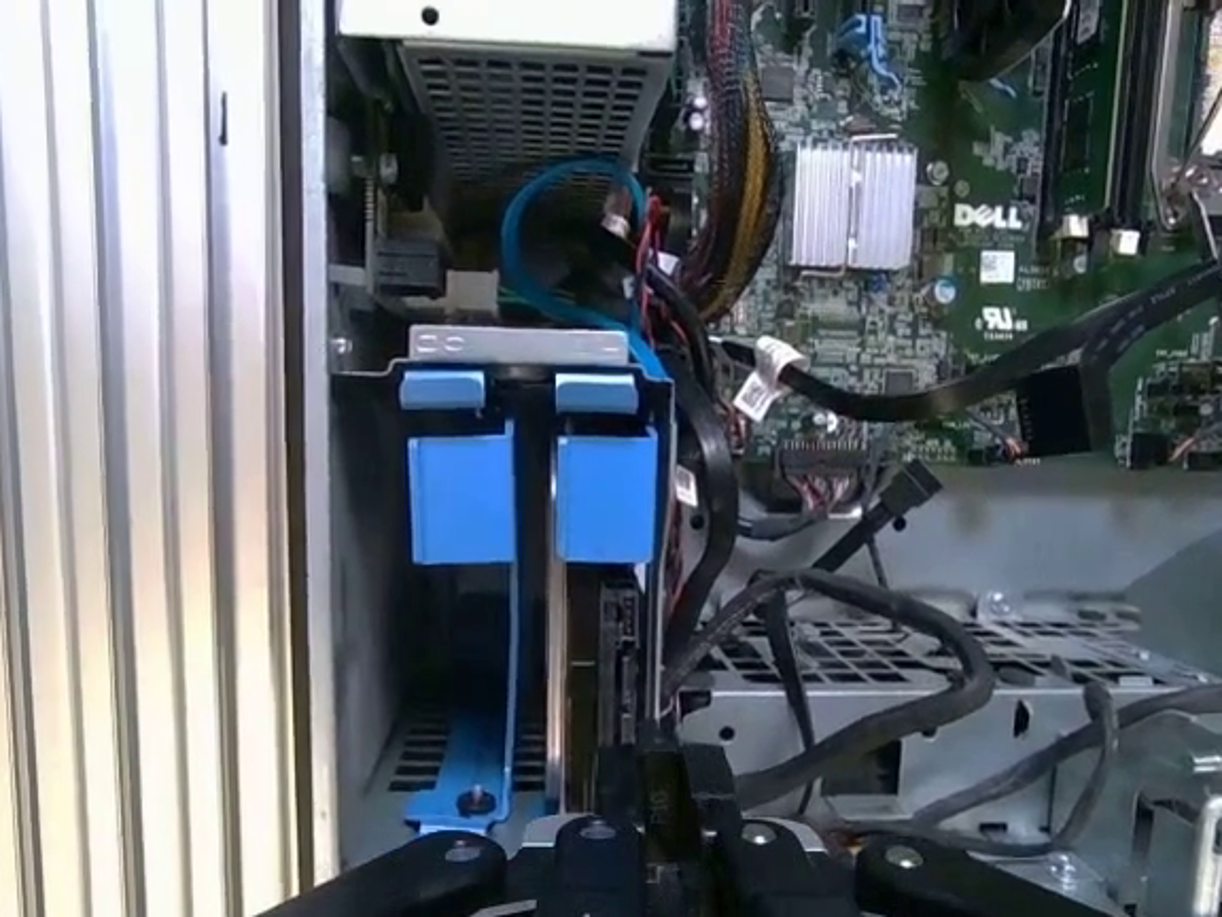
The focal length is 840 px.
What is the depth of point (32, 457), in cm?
31.1
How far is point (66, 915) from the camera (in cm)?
33.0
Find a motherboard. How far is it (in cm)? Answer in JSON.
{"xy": [1030, 202], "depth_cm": 30.7}
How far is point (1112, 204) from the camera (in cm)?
30.1
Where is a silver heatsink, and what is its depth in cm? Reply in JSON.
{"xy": [851, 213], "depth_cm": 29.6}
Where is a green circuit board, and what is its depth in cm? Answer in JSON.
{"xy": [979, 287], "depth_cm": 31.0}
